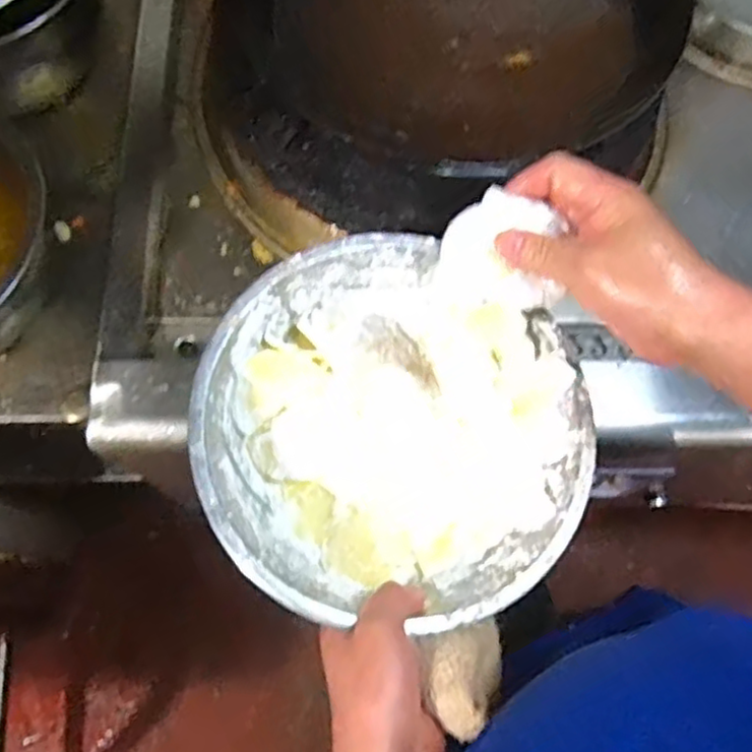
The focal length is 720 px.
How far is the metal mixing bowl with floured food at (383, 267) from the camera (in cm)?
50.7
